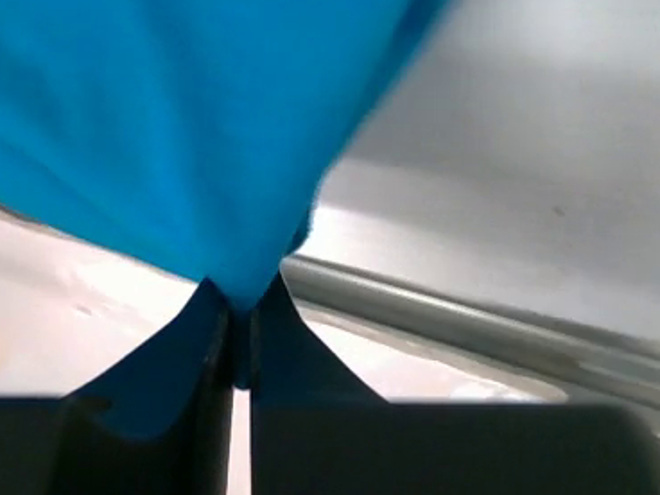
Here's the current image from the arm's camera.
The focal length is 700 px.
<question>Which has the larger depth value, the cloth located at <137, 20> or the surface at <497, 259>?</question>
<answer>The surface at <497, 259> is the farther one.</answer>
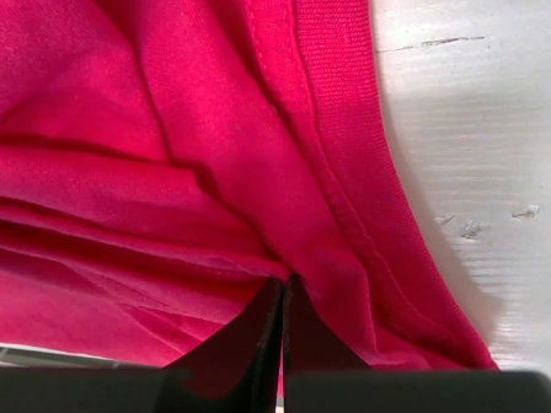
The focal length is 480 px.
<question>Which has the larger depth value, the hem located at <340, 87> or the surface at <488, 243>?</question>
<answer>The surface at <488, 243> is the farther one.</answer>
